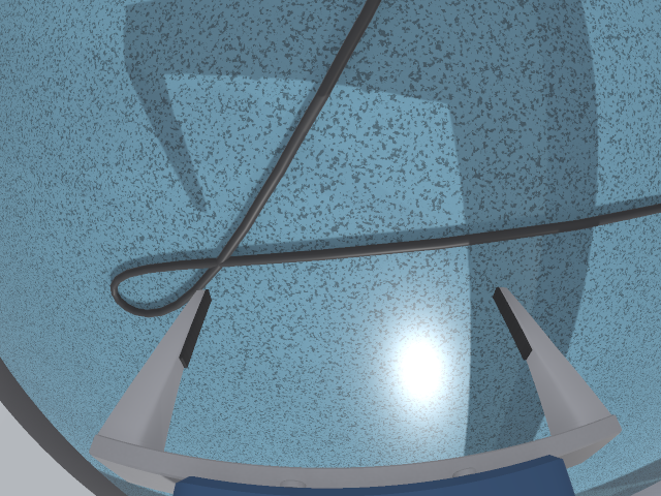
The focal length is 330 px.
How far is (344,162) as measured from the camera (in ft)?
0.371

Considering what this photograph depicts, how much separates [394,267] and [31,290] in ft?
0.823

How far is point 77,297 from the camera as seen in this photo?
164 mm

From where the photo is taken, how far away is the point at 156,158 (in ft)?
0.393

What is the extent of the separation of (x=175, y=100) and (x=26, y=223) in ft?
0.470

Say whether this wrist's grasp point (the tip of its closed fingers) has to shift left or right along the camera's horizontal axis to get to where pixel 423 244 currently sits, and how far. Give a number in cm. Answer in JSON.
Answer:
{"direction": "right", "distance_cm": 2.5}

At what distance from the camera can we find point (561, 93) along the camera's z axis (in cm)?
9.0

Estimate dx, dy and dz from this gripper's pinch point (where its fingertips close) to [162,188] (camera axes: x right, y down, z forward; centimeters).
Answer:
(-8.0, -4.2, 0.9)

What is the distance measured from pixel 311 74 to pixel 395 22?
0.110 ft

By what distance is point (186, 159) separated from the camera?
0.119 metres

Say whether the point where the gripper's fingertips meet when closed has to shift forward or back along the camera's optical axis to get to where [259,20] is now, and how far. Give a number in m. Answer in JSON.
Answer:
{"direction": "back", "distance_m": 0.023}

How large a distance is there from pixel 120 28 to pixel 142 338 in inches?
6.43

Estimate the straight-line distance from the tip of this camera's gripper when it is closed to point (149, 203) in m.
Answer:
0.097

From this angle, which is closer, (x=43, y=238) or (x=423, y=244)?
(x=423, y=244)

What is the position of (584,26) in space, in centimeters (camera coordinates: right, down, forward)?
(9.3, -8.1, 7.6)

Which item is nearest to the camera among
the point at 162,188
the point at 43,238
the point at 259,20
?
the point at 259,20

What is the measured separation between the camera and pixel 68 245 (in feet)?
0.483

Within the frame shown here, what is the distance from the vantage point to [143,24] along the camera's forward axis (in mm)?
95

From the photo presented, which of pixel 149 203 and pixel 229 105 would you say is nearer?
pixel 229 105

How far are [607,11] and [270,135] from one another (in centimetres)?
14.2

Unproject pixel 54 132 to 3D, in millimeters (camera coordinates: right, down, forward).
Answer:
(-138, -58, 118)

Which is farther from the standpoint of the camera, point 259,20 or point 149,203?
point 149,203

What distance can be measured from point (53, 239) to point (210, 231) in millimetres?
114

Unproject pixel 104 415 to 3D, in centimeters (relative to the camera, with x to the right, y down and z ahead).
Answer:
(-21.3, 15.9, 23.4)

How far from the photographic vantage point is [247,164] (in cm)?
11.7

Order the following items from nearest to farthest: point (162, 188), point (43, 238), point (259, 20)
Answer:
point (259, 20), point (162, 188), point (43, 238)

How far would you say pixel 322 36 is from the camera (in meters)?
0.094
